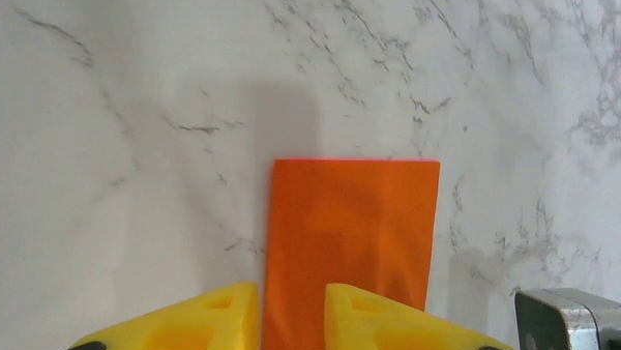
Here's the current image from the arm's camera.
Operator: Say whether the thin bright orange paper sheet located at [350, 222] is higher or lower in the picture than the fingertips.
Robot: higher
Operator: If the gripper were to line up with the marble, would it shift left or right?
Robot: left
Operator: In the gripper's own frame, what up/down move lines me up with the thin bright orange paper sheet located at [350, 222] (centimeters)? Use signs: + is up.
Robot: -2.4
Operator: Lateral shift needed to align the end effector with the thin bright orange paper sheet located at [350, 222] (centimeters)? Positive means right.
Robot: +2.3
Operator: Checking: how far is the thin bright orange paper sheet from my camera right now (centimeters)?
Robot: 16.4
